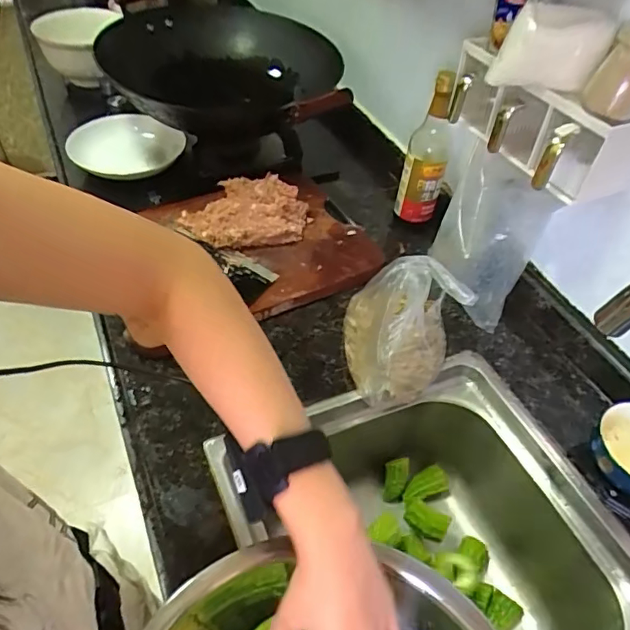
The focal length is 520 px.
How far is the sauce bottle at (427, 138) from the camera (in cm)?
76.0
